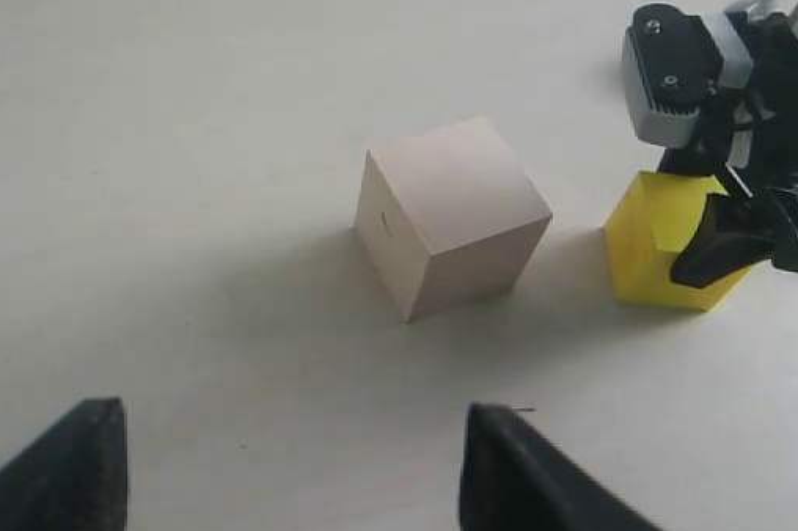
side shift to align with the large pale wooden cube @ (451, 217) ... right 85 mm
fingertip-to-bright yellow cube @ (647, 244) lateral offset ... right 205 mm
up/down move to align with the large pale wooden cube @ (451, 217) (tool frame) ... down 59 mm
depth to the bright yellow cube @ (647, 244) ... 455 mm
